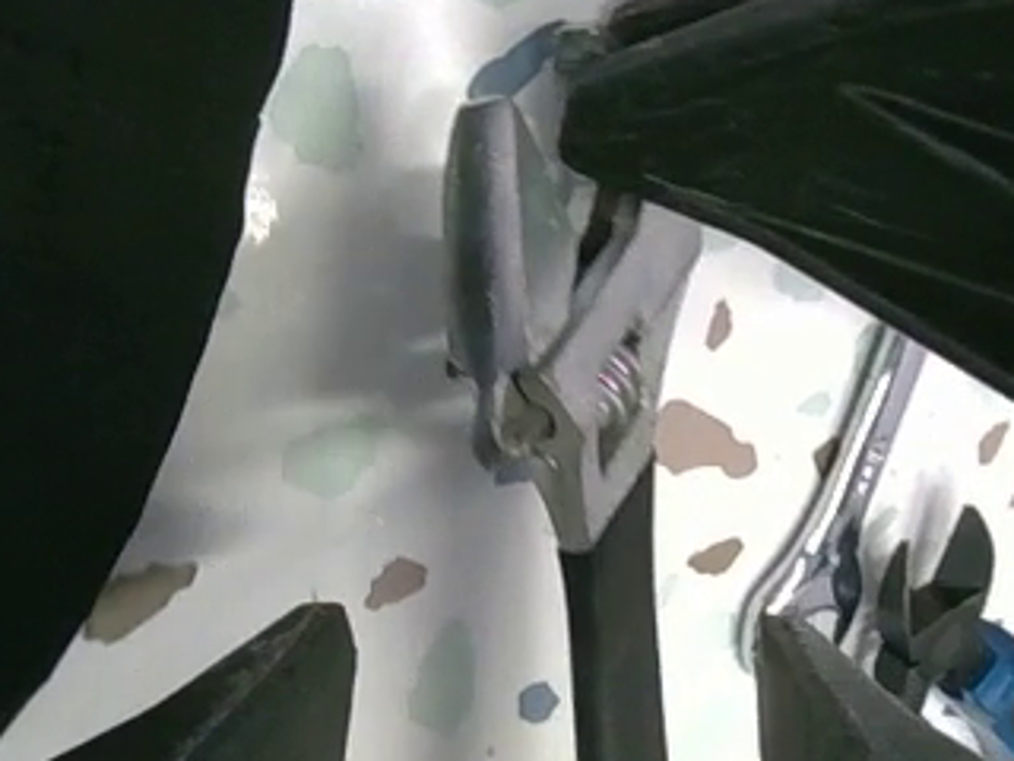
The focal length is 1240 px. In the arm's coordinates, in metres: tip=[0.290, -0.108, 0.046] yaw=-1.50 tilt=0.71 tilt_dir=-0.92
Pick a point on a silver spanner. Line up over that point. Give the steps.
Silver spanner: pixel (812, 575)
Going straight down, the gripper lands at: (398, 495)
Offset right in the image ~ 0.085 m
Offset up in the image ~ -0.046 m
Image right, in the arm's axes = (cos(yaw), sin(yaw)) = (cos(-1.50), sin(-1.50)) = (0.071, -0.997)
Image up, in the arm's axes = (-sin(yaw), cos(yaw)) = (0.997, 0.071)
Move = offset right * image right + offset up * image up = 0.085 * (0.071, -0.997) + (-0.046) * (0.997, 0.071) = (-0.040, -0.088) m
Goal = tip + move = (0.290, -0.108) + (-0.040, -0.088) = (0.250, -0.196) m
Distance to move = sqrt((-0.040)**2 + (-0.088)**2) = 0.097 m
Lined up before moving (within 0.02 m)? 0.097 >= 0.02, so no
